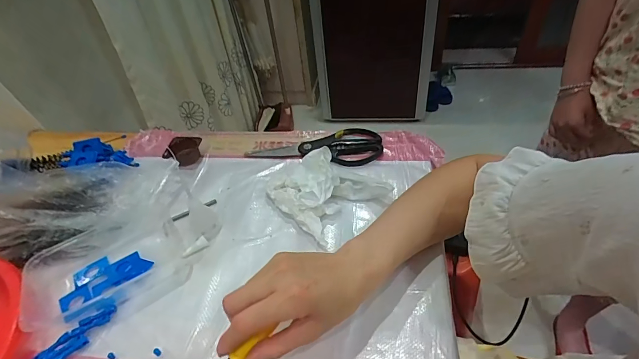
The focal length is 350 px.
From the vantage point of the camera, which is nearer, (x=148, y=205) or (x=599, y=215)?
(x=599, y=215)

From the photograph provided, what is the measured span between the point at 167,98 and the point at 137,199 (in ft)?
2.736

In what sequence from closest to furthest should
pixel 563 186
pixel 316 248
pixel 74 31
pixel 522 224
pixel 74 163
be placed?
pixel 563 186 < pixel 522 224 < pixel 316 248 < pixel 74 163 < pixel 74 31

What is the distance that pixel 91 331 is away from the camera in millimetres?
378

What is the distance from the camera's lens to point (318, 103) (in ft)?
7.675

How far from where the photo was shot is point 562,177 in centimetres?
29.8

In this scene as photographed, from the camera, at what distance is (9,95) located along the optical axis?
2.224 feet

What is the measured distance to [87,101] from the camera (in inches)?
38.73

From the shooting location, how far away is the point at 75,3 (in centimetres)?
91.9

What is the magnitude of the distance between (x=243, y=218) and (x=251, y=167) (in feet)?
0.376

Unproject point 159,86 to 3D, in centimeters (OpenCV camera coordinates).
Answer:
(-54.4, -31.7, 117.3)

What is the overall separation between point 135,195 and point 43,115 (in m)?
0.638

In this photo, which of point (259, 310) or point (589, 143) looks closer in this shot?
point (259, 310)

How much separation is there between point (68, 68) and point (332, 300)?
102.0cm

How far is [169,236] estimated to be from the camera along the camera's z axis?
47.2 centimetres

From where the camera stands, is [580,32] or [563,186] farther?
[580,32]

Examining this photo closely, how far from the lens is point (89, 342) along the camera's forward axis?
371 mm

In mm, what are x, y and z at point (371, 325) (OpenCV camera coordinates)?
(54, 151, 357)

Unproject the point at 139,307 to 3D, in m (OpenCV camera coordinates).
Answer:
(-0.205, 0.145, 0.394)

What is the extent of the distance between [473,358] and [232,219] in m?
0.426

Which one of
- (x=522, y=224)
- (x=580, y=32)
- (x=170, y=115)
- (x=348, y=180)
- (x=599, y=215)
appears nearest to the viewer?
(x=599, y=215)

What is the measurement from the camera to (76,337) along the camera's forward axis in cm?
37.3

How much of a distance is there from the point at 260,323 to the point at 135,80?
106.5 cm
